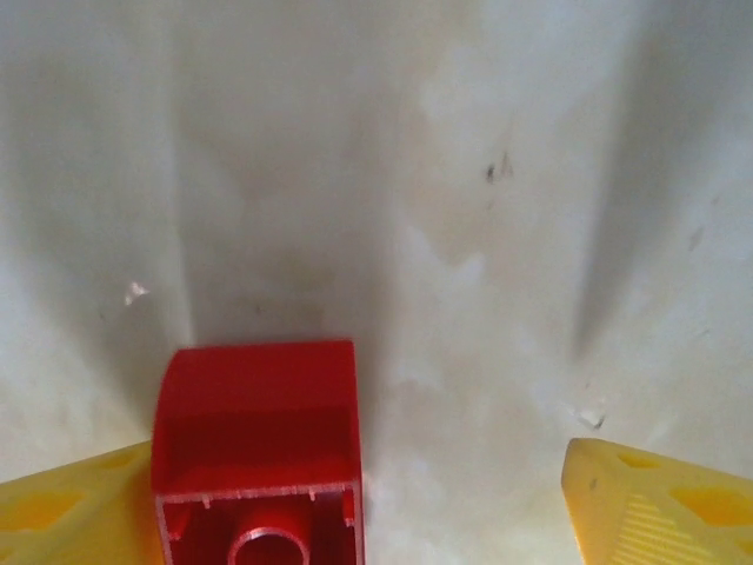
How far sideways must you move the gripper to be aligned with the red lego? -> left 2.0cm
What vertical jog, in the gripper frame, puts the fingertips in line with the red lego? -> up 1.7cm
